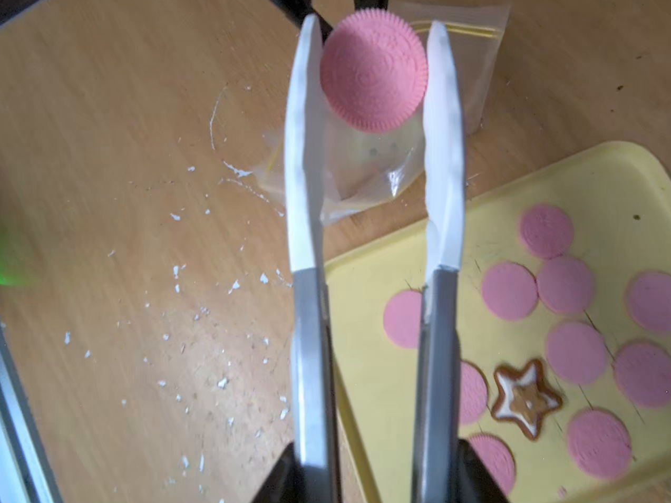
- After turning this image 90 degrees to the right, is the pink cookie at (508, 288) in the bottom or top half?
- Bottom.
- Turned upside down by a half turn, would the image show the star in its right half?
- No.
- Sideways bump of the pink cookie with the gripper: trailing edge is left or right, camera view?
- Left.
